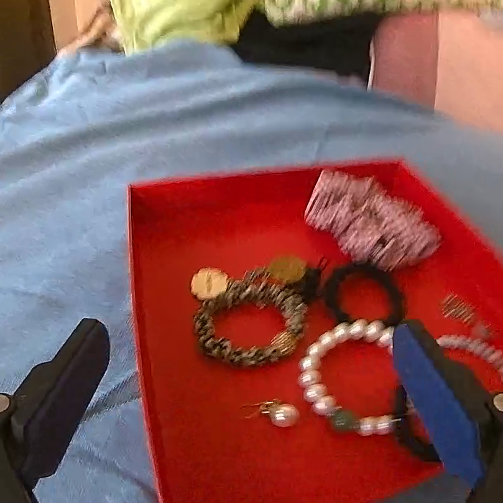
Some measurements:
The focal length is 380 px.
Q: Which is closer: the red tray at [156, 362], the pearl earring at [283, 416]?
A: pearl earring
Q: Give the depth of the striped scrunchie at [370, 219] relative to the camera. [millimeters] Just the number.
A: 256
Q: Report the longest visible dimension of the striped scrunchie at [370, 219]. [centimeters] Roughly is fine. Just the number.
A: 10
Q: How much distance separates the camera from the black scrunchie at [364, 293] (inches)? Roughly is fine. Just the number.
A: 9
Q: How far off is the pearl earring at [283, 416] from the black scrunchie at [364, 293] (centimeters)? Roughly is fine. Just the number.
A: 11
